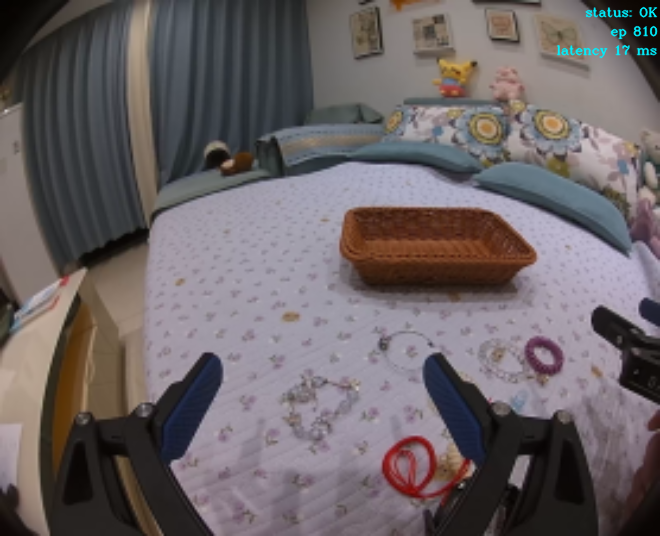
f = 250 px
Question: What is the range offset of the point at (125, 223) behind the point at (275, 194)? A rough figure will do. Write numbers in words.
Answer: eighty-two centimetres

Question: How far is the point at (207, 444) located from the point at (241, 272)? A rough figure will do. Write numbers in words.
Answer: twenty-seven centimetres

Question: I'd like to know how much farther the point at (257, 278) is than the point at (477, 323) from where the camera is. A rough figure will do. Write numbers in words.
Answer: eleven centimetres

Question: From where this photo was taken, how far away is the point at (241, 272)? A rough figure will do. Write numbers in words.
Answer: thirty-nine centimetres

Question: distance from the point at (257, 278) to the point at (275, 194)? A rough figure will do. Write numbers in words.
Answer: fifty-two centimetres

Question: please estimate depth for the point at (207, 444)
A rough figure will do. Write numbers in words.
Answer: sixteen centimetres

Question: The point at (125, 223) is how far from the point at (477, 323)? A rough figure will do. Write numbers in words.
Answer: two hundred thirty-seven centimetres

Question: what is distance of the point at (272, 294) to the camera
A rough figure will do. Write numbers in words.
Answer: thirty-three centimetres

